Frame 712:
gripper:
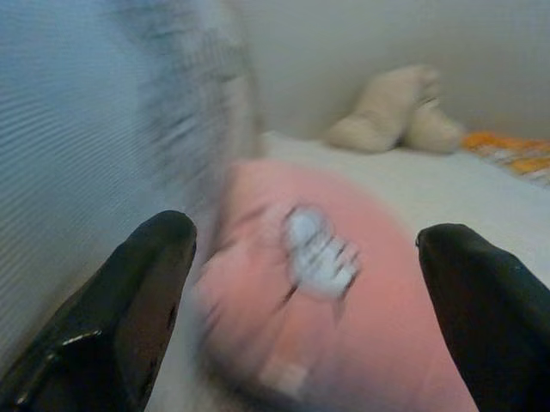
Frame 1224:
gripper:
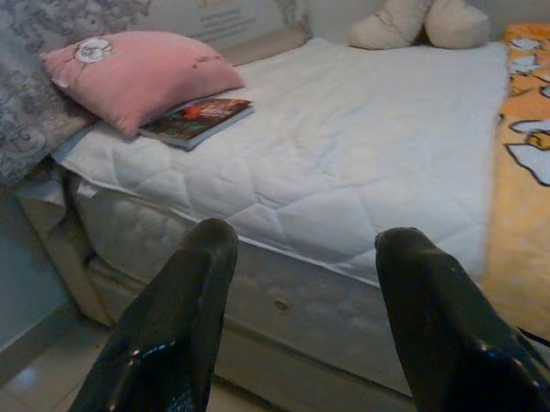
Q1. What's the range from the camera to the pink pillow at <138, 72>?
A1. In camera coordinates, the pink pillow at <138, 72> has a depth of 69.4 centimetres.

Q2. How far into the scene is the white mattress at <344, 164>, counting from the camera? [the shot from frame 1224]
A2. The range from the camera to the white mattress at <344, 164> is 52.0 centimetres.

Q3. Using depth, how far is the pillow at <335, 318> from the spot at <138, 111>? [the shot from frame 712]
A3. The distance separating the pillow at <335, 318> and the spot at <138, 111> is roughly 18.0 centimetres.

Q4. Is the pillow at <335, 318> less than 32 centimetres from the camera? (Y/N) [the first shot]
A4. Y

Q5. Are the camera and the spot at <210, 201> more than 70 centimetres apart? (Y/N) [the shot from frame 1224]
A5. N

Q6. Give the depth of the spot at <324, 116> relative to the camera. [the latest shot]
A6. The z-distance from the camera to the spot at <324, 116> is 68.7 centimetres.

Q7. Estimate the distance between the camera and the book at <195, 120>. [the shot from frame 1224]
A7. Relative to the camera, the book at <195, 120> sits at a depth of 67.5 centimetres.

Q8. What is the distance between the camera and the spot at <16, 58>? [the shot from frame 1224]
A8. The distance from the camera to the spot at <16, 58> is 65.2 centimetres.

